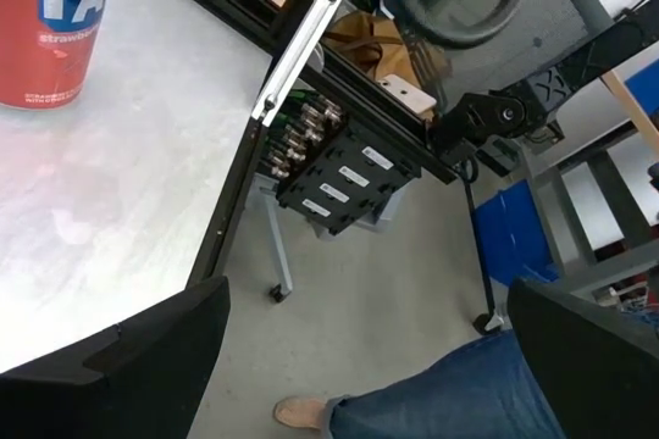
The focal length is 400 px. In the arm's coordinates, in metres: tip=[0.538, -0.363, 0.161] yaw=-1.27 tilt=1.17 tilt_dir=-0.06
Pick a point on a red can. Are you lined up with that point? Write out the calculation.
Red can: pixel (18, 42)
Spot straight below the gripper: (162, 410)
Offset right in the image ≈ -0.131 m
Offset up in the image ≈ 0.137 m
Image right, in the arm's axes = (cos(yaw), sin(yaw)) = (cos(-1.27), sin(-1.27)) = (0.296, -0.955)
Image up, in the arm's axes = (-sin(yaw), cos(yaw)) = (0.955, 0.296)
Move = offset right · image right + offset up · image up = -0.131 · (0.296, -0.955) + 0.137 · (0.955, 0.296) = (0.092, 0.166) m
Goal = tip + move = (0.538, -0.363) + (0.092, 0.166) = (0.630, -0.197) m
Distance to move = √(0.092² + 0.166²) = 0.190 m
Lined up (within 0.02 m)? 0.190 ≥ 0.02, so no
